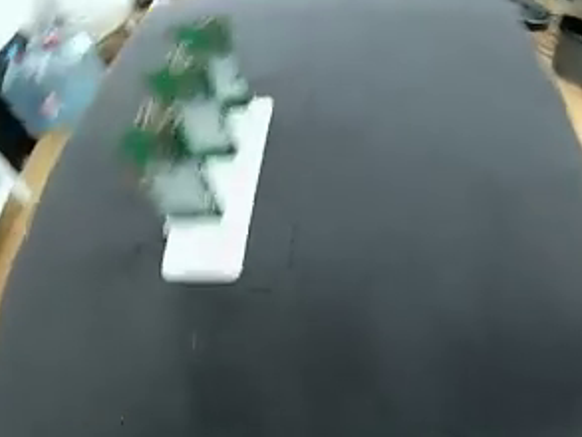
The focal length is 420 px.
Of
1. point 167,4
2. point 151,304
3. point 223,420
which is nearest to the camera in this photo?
point 223,420

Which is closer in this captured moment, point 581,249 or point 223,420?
point 223,420

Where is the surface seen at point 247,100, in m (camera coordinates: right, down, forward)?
(-0.046, -0.131, 0.445)

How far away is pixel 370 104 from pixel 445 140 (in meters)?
0.101

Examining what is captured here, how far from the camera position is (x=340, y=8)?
0.641m

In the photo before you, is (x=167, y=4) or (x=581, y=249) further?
(x=167, y=4)

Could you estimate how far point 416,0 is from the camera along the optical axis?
0.634 m

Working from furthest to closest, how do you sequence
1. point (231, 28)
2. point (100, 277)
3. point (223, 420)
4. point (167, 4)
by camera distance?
point (167, 4)
point (231, 28)
point (100, 277)
point (223, 420)

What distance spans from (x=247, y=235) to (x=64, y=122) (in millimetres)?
1994

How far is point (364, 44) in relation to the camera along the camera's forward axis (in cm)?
56.6

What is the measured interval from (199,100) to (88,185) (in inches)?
9.08

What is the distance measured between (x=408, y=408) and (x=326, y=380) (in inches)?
2.71

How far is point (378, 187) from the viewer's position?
41.3 centimetres

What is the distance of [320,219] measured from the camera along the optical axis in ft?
1.314

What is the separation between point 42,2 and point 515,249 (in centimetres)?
301.9

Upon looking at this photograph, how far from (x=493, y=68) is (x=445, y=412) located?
45.5cm

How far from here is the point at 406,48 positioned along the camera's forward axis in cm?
54.9

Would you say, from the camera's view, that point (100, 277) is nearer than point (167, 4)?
Yes

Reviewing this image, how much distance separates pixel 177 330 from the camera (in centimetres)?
35.5

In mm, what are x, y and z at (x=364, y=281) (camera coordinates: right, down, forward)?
(64, 53, 356)

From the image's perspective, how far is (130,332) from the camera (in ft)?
1.183

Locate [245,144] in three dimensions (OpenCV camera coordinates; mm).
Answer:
(-51, -86, 470)

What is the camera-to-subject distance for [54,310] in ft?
1.277
